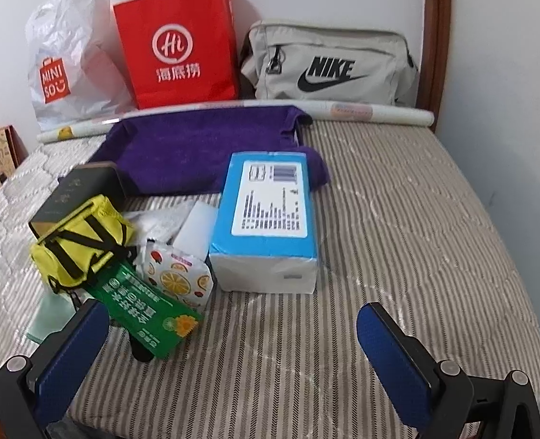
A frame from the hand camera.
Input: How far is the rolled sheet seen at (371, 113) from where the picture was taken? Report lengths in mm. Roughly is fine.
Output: 518 mm
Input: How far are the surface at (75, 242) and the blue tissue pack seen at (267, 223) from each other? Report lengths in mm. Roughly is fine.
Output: 186 mm
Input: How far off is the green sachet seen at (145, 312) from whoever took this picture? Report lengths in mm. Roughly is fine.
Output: 226 mm
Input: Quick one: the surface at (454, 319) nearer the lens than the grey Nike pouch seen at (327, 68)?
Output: Yes
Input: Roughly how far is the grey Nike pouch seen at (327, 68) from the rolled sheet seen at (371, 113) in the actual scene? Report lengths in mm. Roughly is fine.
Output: 120 mm
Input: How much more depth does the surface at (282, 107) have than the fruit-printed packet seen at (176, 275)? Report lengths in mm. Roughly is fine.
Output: 271 mm
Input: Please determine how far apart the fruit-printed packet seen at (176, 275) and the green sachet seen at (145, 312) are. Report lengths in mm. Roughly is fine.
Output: 45 mm
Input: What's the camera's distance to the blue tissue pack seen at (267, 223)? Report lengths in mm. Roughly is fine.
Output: 253 mm
